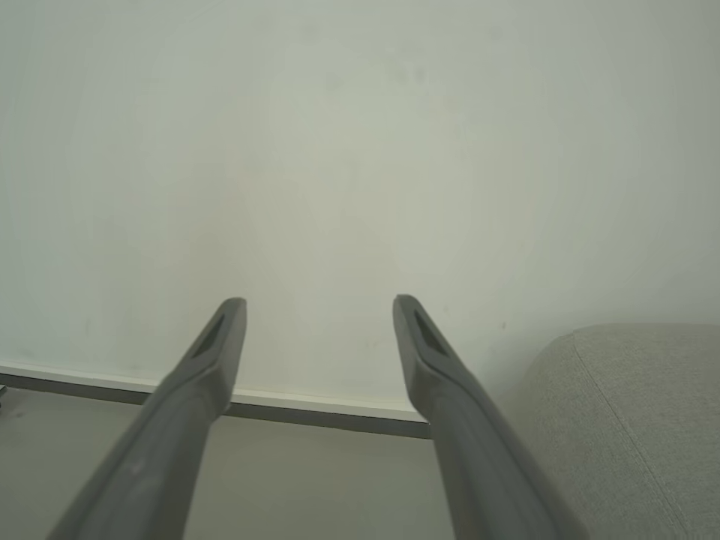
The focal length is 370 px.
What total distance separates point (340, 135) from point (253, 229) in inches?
7.18

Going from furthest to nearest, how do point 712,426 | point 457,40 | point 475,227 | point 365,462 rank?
1. point 365,462
2. point 475,227
3. point 457,40
4. point 712,426

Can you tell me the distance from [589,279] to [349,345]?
353mm

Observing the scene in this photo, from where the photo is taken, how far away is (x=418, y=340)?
0.096 m

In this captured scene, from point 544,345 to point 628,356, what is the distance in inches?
7.55

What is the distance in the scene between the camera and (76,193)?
553mm

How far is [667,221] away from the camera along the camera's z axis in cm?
47.2

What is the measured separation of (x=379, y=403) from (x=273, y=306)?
253mm

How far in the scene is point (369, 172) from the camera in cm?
49.3

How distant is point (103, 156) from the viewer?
1.729 ft

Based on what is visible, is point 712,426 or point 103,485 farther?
point 712,426

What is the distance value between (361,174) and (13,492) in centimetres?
75.9

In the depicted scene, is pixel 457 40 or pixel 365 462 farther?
pixel 365 462

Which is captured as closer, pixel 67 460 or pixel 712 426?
pixel 712 426

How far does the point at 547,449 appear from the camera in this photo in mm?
356

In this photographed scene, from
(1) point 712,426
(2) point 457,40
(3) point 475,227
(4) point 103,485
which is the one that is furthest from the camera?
(3) point 475,227

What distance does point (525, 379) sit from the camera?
46.1 cm

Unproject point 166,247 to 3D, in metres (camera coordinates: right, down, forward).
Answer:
(-0.309, -0.036, 0.571)

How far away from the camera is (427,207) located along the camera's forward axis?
1.642 ft

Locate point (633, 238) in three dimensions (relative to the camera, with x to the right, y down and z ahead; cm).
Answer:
(34.4, -3.8, 48.3)

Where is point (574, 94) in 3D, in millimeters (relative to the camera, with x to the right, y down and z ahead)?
(237, -194, 434)

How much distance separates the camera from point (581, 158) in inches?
18.04

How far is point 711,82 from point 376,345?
506 mm
